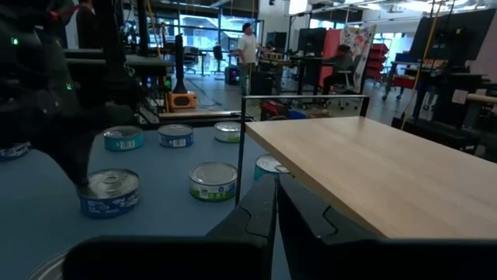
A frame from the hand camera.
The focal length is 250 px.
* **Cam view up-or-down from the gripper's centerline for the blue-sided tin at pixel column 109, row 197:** Down.
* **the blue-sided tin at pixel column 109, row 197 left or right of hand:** Left.
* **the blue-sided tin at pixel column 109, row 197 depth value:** 14 in.
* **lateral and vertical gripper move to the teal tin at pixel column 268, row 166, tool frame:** Right 1 in / down 6 in.
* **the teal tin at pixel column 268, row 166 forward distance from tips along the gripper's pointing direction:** 13 in.
